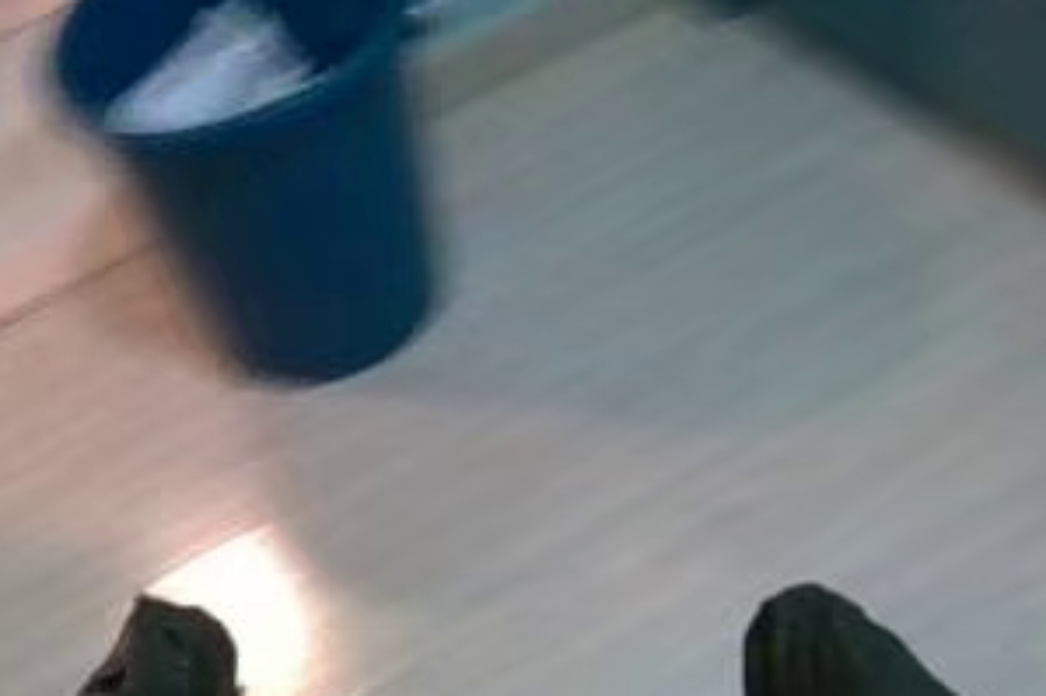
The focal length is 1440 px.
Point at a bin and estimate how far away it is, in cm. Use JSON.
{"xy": [285, 204], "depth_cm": 102.4}
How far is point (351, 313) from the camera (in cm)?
113.8
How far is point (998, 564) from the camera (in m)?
0.927
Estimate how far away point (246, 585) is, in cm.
107.9
